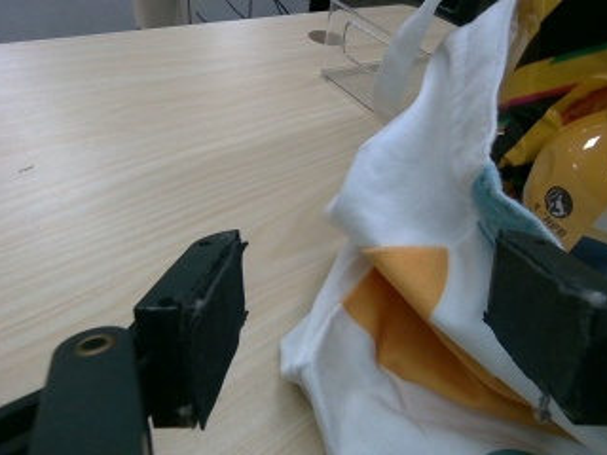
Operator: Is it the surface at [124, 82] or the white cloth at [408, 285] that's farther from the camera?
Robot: The surface at [124, 82].
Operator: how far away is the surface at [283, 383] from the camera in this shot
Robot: Approximately 19.8cm.
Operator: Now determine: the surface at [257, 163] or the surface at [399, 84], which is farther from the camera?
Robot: The surface at [257, 163].
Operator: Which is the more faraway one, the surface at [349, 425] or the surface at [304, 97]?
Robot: The surface at [304, 97].
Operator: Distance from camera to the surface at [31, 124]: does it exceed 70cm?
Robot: Nope.
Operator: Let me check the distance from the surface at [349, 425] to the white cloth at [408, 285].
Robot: Approximately 6.3cm.
